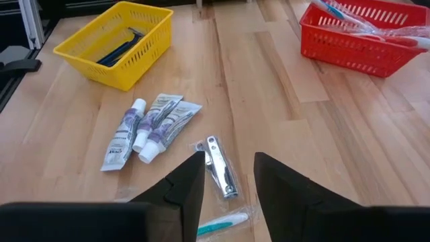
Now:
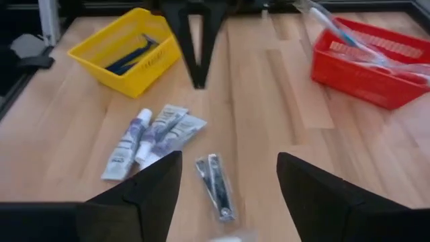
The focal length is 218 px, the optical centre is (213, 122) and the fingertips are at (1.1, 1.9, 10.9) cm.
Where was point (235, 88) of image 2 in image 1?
[227, 71]
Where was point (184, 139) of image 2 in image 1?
[181, 124]
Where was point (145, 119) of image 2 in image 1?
[140, 109]
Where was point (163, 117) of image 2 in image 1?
[158, 105]
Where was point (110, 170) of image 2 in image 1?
[109, 161]
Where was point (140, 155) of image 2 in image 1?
[137, 143]
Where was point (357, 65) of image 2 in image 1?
[345, 35]
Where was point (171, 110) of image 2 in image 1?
[165, 98]
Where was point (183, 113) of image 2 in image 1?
[178, 100]
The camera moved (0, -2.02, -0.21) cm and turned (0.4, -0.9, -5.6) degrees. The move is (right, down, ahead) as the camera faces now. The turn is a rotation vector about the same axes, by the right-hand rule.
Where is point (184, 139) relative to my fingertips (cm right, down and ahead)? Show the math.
Match in image 1: (181, 124)
Lens distortion: small
Without the rotation = (181, 124) rotated by (-0.4, 0.9, 5.6) degrees = (184, 123)
Shift in y = 123 − 139 = -16 px
Pixels from centre = 123 − 122 = 1 px
Depth = (focal length × move down − pixels from centre × move ahead) / shift = (218 × (-2.02) − 1 × (-0.21)) / (-16) = (-440.36 − (-0.21)) / (-16) = -440.15 / (-16) = 27.5 cm
Right of the camera = (x − centre x) × depth / focal length = (184 − 213) × 27.5 / 218 = -3.7 cm
Down from the camera = (y − centre y) × depth / focal length = (139 − 122) × 27.5 / 218 = 2.1 cm
From the fingertips = (right, down, depth) − fingertips = (-3.7, 2.1, 27.5) − (1.1, 1.9, 10.9) = (-4.8, 0.2, 16.6) cm
Between the fingers? no
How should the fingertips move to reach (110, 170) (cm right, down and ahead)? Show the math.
Match in image 1: (109, 161)
Lens distortion: small
Without the rotation = (109, 161) rotated by (-0.4, 0.9, 5.6) degrees = (110, 152)
Shift in y = 152 − 170 = -18 px
Pixels from centre = 152 − 122 = 30 px
Depth = (focal length × move down − pixels from centre × move ahead) / shift = (218 × (-2.02) − 30 × (-0.21)) / (-18) = (-440.36 − (-6.3)) / (-18) = -434.06 / (-18) = 24.1 cm
Right of the camera = (x − centre x) × depth / focal length = (110 − 213) × 24.1 / 218 = -11.4 cm
Down from the camera = (y − centre y) × depth / focal length = (170 − 122) × 24.1 / 218 = 5.3 cm
From the fingertips = (right, down, depth) − fingertips = (-11.4, 5.3, 24.1) − (1.1, 1.9, 10.9) = (-12.5, 3.4, 13.2) cm
Between the fingers? no
